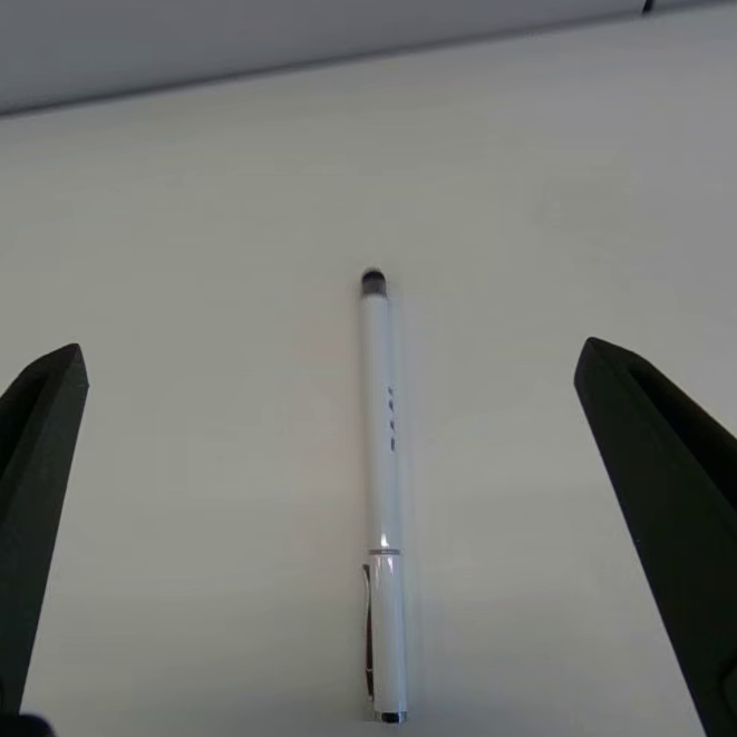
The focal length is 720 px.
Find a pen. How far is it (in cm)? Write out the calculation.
Pixel: (384, 500)
Opposite edges: (378, 270), (387, 722)
Span in the image = sqrt((387 - 378)^2 + (722 - 270)^2) = 452 px
True span: about 14.3 cm
Distance = focal length * true span / span in the image = 720 * 14.3 / 452 = 22.8 cm
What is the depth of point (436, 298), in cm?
24.4
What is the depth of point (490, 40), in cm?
26.8
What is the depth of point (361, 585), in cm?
22.2
